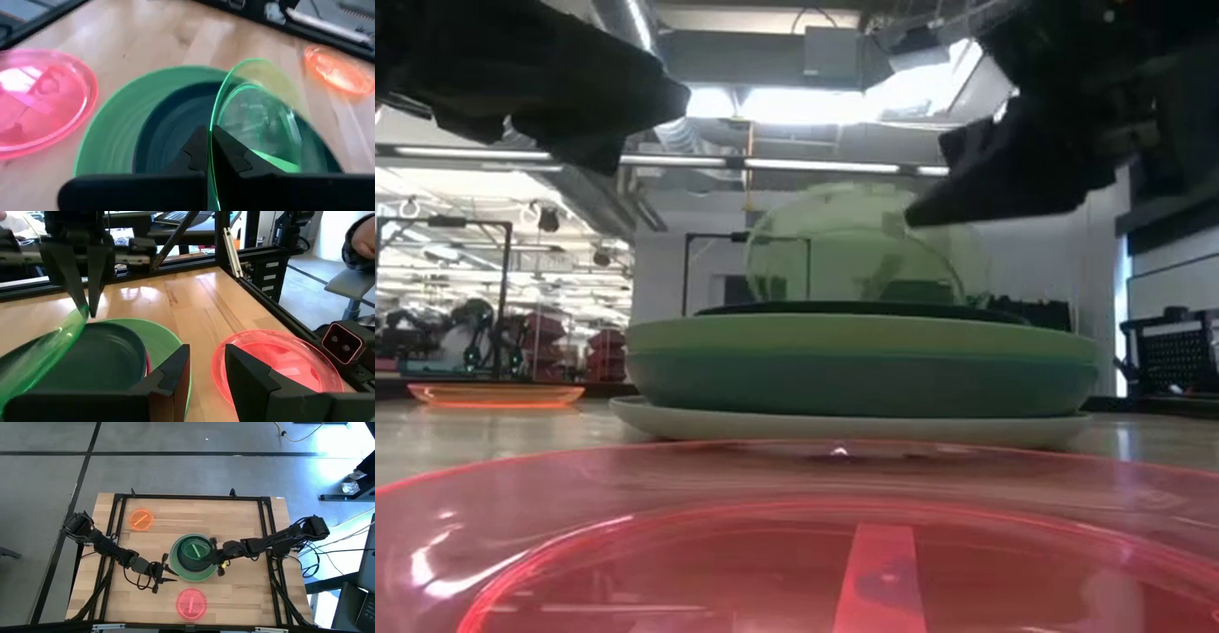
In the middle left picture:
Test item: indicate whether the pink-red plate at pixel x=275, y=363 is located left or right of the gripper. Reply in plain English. Relative to the end effector, the pink-red plate at pixel x=275, y=363 falls on the right.
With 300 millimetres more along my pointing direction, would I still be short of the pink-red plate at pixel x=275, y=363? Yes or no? No
